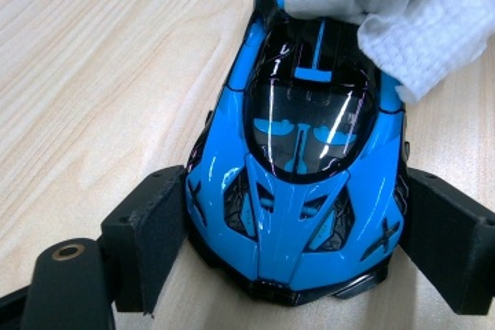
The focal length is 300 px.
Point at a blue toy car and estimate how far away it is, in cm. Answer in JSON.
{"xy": [297, 190], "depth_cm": 8.8}
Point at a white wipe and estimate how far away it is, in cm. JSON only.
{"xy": [424, 37], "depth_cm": 9.3}
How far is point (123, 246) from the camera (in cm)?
6.0
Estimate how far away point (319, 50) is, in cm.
9.1
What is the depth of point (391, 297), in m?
0.094
